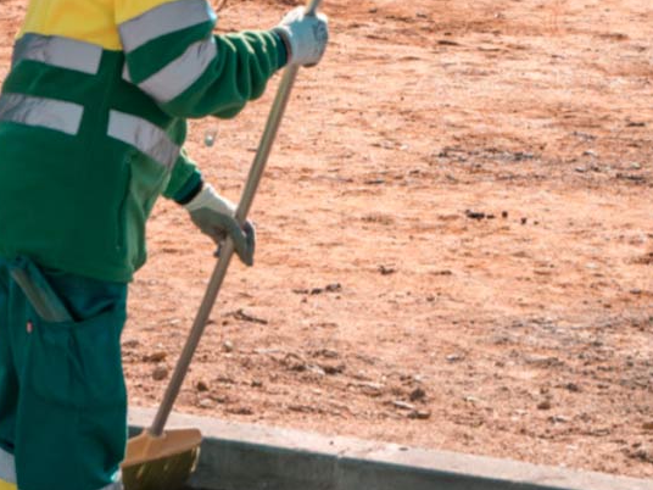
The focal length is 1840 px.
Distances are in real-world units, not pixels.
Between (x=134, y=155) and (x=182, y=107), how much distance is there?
16 cm

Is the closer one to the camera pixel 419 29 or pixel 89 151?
pixel 89 151

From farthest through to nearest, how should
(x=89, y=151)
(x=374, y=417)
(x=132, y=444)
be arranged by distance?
(x=374, y=417), (x=132, y=444), (x=89, y=151)

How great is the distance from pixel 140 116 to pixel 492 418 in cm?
240

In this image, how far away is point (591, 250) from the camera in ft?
26.0

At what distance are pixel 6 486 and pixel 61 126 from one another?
2.63 ft

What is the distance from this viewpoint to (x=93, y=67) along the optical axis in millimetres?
3557

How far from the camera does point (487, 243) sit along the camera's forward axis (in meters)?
8.04

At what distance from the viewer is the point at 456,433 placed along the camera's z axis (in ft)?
18.2

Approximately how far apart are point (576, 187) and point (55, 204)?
5.81 m

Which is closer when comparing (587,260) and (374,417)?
(374,417)

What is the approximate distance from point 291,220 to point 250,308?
1.60 m

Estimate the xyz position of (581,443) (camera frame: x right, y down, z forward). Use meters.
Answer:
(0.76, 0.59, 5.48)

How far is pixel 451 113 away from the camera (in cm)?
1063

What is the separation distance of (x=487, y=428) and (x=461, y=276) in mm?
1933

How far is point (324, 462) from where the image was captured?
4844 millimetres

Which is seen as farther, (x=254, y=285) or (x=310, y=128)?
(x=310, y=128)

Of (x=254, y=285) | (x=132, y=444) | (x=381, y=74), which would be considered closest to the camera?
(x=132, y=444)

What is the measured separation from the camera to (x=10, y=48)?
1229cm

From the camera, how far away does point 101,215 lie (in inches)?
141

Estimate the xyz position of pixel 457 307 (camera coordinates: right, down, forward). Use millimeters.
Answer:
(499, 239, 7007)

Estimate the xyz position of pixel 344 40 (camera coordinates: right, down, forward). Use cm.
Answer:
(12, -140, 1264)

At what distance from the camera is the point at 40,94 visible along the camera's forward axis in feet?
11.8
